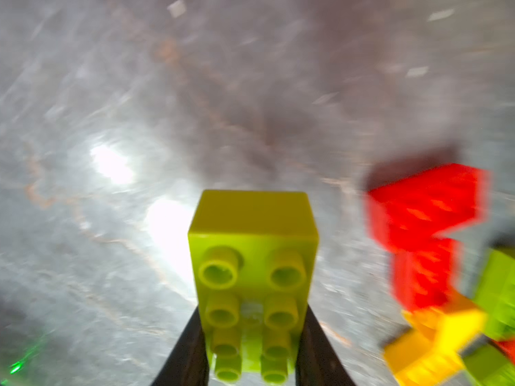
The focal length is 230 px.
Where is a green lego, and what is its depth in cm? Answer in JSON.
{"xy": [254, 236], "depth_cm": 5.7}
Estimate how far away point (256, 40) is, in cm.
12.0
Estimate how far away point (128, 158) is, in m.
0.127
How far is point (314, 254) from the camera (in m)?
0.059
